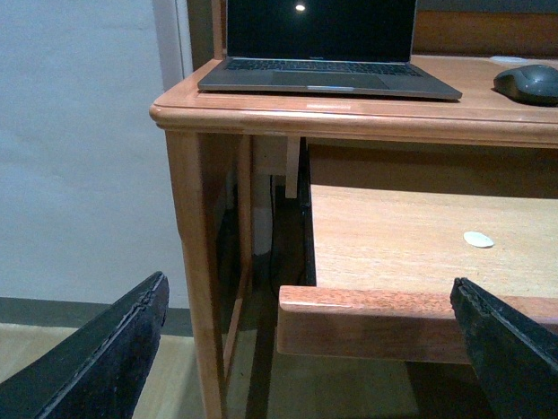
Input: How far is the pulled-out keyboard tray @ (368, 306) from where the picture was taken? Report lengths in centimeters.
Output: 21.6
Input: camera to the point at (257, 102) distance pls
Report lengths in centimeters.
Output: 37.0
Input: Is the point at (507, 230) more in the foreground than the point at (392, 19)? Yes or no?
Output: Yes
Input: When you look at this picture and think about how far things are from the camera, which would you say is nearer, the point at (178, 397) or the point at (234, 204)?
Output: point at (178, 397)
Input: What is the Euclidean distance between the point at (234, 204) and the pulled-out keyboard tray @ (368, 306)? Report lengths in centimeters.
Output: 78.4
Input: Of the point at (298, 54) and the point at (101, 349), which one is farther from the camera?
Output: point at (298, 54)
